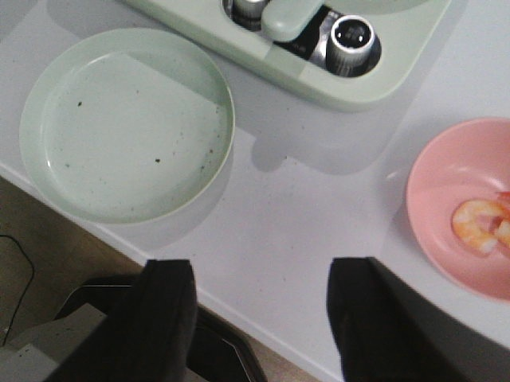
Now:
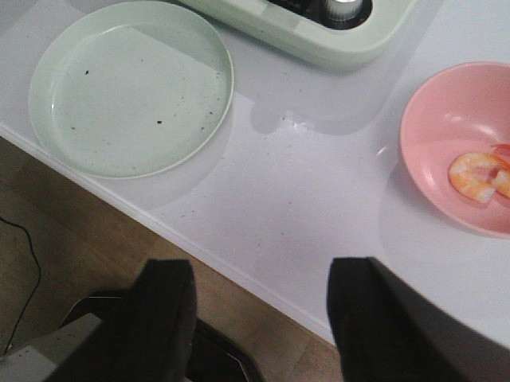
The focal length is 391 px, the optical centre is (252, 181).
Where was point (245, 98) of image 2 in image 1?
[245, 133]
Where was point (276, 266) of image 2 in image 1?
[277, 313]
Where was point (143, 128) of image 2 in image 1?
[141, 167]
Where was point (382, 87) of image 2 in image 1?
[387, 124]
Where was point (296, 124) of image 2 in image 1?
[298, 162]
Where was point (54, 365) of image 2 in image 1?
[55, 364]
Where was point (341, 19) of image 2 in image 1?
[348, 66]
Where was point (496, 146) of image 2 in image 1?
[500, 193]
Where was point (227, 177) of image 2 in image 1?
[228, 219]
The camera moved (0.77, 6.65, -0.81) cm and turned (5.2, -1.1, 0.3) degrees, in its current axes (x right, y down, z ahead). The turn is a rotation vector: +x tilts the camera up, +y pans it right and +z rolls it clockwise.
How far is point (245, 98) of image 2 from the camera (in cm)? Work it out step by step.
In image 1: (245, 133)
Lens distortion: small
Without the rotation = (245, 133) rotated by (-5.2, 1.1, -0.3) degrees = (252, 169)
Parallax in y = 169 − 98 = 71 px
Pixels from centre = 169 − 181 = -12 px
Depth = (focal length × move down − pixels from centre × move ahead) ÷ parallax = (391 × 6.65 − (-12) × (-0.81)) ÷ 71 = (2600.15 − 9.72) ÷ 71 = 2590.43 ÷ 71 = 36.5 cm
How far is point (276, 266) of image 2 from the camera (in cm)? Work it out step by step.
In image 1: (277, 313)
Lens distortion: small
Without the rotation = (277, 313) rotated by (-5.2, 1.1, -0.3) degrees = (286, 354)
Parallax in y = 354 − 266 = 88 px
Pixels from centre = 354 − 181 = 173 px
Depth = (focal length × move down − pixels from centre × move ahead) ÷ parallax = (391 × 6.65 − 173 × (-0.81)) ÷ 88 = (2600.15 − (-140.13)) ÷ 88 = 2740.28 ÷ 88 = 31.1 cm
